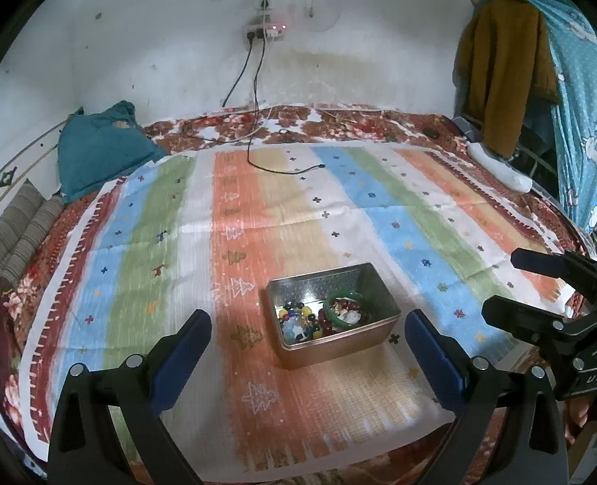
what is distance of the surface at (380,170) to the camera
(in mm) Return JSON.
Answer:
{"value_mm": 672}
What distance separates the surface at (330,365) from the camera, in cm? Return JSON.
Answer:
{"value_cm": 25.9}
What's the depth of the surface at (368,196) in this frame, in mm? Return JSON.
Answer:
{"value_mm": 548}
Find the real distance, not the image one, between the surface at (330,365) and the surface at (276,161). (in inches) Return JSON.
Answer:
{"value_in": 22.1}
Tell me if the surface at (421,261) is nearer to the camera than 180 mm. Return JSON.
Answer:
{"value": false}
